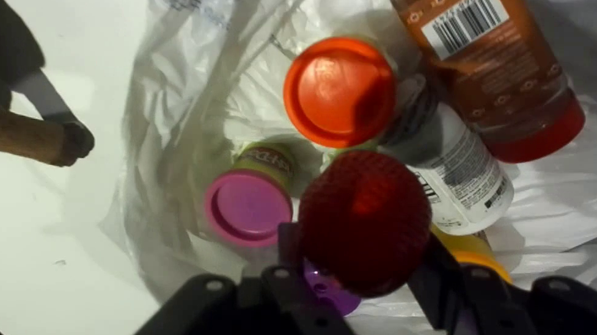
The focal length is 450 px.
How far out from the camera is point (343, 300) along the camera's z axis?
0.261m

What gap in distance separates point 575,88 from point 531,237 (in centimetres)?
8.8

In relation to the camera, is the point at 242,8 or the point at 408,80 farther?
the point at 408,80

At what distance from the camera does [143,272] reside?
0.219 metres

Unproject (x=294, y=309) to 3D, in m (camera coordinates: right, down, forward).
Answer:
(-0.001, 0.032, 0.100)

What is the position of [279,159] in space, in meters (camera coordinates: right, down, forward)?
(-0.012, -0.005, 0.264)

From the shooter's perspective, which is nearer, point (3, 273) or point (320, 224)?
point (320, 224)

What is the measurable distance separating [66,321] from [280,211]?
1.051 ft

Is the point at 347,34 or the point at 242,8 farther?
the point at 347,34

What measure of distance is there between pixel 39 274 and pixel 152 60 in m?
0.307

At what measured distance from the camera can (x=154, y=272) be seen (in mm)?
227

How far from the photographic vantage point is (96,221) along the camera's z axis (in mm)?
353

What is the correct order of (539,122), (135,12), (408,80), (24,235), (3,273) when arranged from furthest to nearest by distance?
(3,273)
(24,235)
(135,12)
(408,80)
(539,122)

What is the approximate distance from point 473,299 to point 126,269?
1.097 feet

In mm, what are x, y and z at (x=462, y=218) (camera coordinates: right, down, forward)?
(83, 26, 233)

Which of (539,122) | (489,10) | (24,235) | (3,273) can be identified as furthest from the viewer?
(3,273)

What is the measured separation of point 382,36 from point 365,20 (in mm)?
12

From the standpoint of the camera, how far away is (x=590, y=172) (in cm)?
25.2

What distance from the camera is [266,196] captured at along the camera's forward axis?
24.2 cm

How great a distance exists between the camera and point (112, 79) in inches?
11.17

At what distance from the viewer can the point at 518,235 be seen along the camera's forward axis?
27.2 centimetres

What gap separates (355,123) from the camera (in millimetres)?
210
